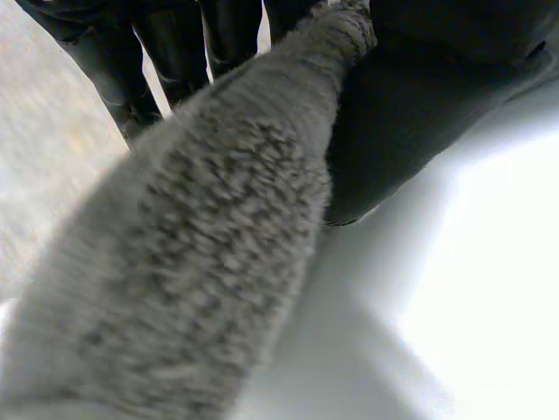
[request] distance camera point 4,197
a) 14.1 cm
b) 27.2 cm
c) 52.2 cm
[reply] c
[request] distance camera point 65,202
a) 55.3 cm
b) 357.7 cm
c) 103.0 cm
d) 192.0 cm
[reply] a
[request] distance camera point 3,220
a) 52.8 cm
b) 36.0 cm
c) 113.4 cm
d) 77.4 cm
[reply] a
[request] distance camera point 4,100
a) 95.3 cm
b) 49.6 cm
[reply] b
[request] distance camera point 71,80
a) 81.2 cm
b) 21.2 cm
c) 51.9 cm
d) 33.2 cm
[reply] c
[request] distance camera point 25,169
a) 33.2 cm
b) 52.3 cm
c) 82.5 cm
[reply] b
